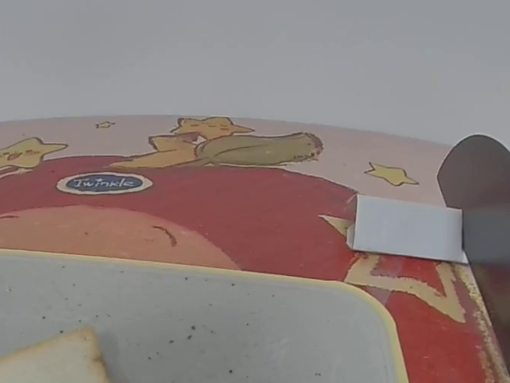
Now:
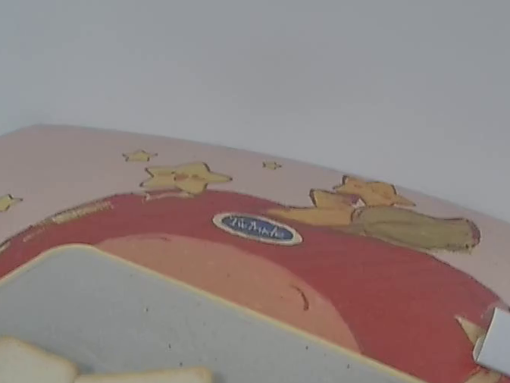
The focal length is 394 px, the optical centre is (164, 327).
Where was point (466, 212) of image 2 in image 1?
[303, 127]
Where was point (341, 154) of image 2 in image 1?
[171, 99]
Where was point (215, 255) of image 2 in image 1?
[67, 218]
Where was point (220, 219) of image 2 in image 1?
[65, 184]
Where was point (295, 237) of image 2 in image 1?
[145, 182]
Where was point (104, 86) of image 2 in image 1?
out of view
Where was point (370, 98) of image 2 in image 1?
[189, 38]
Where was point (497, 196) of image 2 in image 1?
[329, 106]
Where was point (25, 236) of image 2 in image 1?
out of view
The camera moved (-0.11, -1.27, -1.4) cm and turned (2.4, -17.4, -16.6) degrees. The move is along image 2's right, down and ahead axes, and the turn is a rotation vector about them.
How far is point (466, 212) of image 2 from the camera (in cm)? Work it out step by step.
Same point in image 1: (303, 127)
Lens distortion: too large to triangulate
Estimated depth ≈ 29.7 cm
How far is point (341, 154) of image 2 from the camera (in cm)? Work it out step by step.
Same point in image 1: (171, 99)
Lens distortion: too large to triangulate
Estimated depth ≈ 35.6 cm
